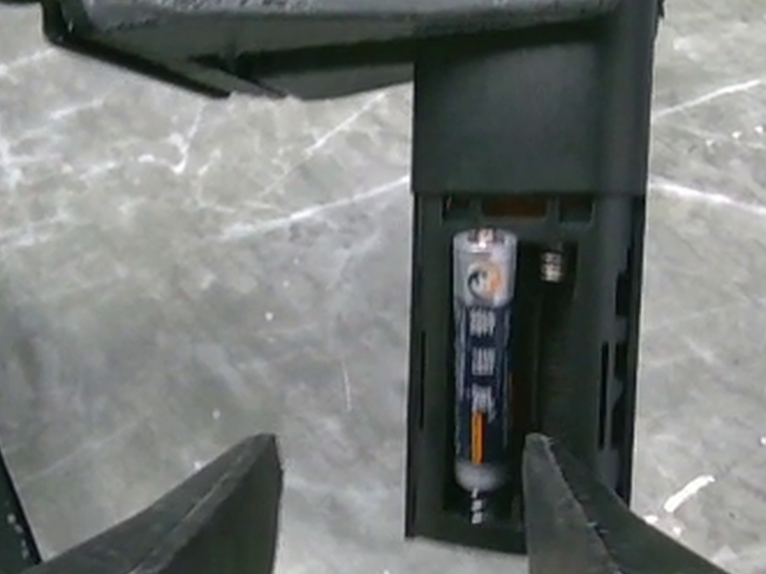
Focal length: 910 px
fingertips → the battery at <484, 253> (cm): 3.6
